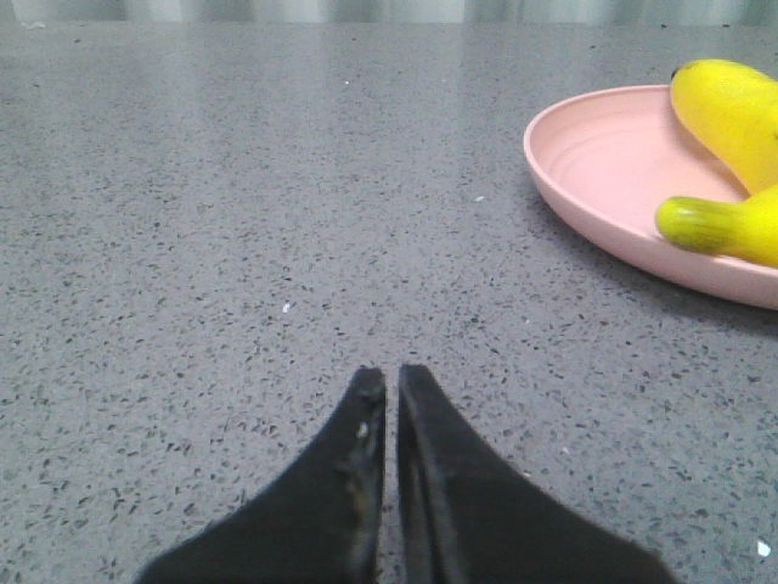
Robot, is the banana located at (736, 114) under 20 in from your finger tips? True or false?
True
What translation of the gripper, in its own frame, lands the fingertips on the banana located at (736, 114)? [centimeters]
Right 16.0 cm, then up 4.0 cm, then forward 18.2 cm.
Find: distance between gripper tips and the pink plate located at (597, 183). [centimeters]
About 21.9 cm.
